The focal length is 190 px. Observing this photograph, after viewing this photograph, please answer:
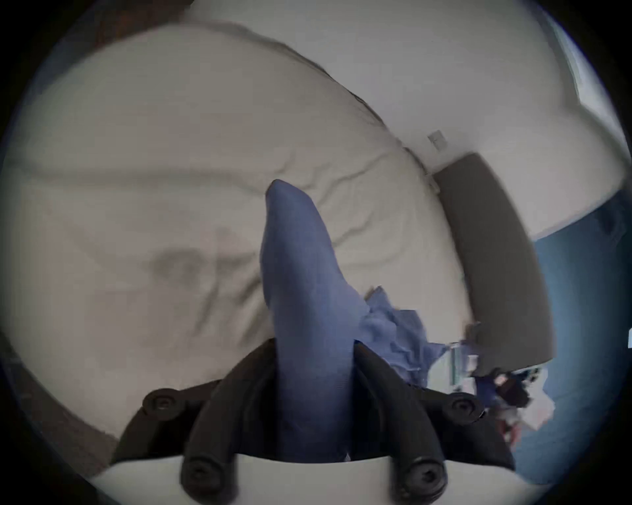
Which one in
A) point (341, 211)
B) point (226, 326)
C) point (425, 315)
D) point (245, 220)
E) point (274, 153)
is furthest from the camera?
point (425, 315)

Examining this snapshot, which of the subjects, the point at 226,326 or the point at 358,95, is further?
the point at 358,95

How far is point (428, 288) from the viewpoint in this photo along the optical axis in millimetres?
488

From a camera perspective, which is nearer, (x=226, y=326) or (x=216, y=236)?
(x=226, y=326)

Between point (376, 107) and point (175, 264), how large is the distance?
1379mm

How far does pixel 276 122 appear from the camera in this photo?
33.5 cm

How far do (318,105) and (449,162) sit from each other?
1.304m

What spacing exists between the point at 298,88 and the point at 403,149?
928mm

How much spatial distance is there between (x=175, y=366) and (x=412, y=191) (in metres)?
0.929

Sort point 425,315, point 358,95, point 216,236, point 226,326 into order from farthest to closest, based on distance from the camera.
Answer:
point 358,95 > point 425,315 > point 216,236 > point 226,326

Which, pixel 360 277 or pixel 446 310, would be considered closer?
pixel 360 277

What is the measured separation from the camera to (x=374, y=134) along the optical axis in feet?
2.477

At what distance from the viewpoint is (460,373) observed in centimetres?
48.4

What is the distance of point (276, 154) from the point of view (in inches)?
11.87

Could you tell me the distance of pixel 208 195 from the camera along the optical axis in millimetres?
203

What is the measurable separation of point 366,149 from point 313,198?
426mm

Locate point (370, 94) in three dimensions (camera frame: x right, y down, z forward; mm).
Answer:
(349, -1018, 882)

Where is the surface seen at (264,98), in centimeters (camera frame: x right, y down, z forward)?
(-12.8, -38.5, 34.8)

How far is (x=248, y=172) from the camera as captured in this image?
250 millimetres

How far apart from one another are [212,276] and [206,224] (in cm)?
6.2

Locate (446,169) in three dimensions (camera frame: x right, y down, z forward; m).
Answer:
(1.090, -0.700, 1.222)

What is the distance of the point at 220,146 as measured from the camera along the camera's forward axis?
0.764ft

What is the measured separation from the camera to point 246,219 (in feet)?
0.738
